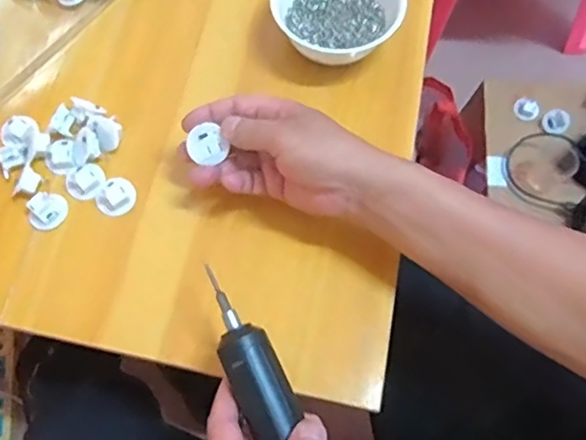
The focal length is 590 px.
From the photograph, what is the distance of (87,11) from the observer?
570 millimetres

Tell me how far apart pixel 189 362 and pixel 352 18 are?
34.1 cm

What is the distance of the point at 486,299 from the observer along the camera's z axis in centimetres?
40.8

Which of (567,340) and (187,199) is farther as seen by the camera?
(187,199)

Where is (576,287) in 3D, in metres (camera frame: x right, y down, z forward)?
(0.175, 0.041, 0.382)

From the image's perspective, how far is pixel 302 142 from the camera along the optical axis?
409mm

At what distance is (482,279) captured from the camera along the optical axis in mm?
403

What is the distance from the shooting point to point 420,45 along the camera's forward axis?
561 millimetres

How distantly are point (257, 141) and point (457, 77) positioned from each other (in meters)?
0.867

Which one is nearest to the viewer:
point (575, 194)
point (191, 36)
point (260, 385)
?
point (260, 385)

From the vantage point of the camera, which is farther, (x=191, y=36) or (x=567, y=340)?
(x=191, y=36)

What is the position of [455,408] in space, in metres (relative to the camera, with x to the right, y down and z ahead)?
(0.128, 0.149, 0.480)

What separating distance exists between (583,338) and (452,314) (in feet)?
0.403

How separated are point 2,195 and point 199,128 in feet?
0.607

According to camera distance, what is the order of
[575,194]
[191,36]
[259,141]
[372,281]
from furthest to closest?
[575,194], [191,36], [372,281], [259,141]

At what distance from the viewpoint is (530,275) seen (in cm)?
39.1

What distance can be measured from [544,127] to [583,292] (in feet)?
1.657

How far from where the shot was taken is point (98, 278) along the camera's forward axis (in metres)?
0.463

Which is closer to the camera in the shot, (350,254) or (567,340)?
(567,340)

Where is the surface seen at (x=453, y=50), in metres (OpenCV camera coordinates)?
(0.310, -0.330, 1.172)

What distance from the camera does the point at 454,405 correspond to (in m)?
0.481

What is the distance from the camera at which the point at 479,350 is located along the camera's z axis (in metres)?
0.486

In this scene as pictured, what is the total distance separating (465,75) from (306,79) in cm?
74.2
